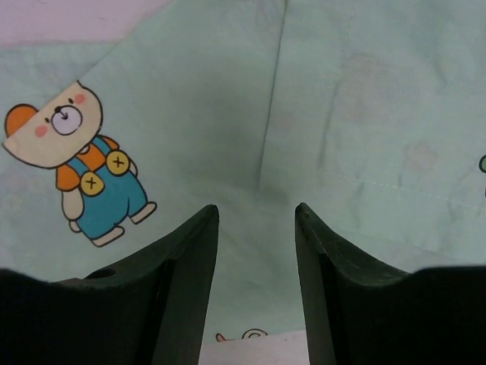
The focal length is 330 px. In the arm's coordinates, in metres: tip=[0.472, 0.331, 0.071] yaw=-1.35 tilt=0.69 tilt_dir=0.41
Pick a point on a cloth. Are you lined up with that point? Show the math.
Cloth: pixel (344, 90)
Where the gripper would land, going straight down: (267, 191)
Offset right in the image ≈ 0.039 m
Offset up in the image ≈ 0.054 m
Image right, in the arm's axes = (cos(yaw), sin(yaw)) = (cos(-1.35), sin(-1.35)) = (0.219, -0.976)
Image up, in the arm's axes = (-sin(yaw), cos(yaw)) = (0.976, 0.219)
Move = offset right × image right + offset up × image up = 0.039 × (0.219, -0.976) + 0.054 × (0.976, 0.219) = (0.061, -0.026) m
Target = tip + move = (0.472, 0.331) + (0.061, -0.026) = (0.533, 0.305) m
Distance to move = √(0.061² + (-0.026)²) = 0.066 m
Lined up (within 0.02 m)? 0.066 ≥ 0.02, so no
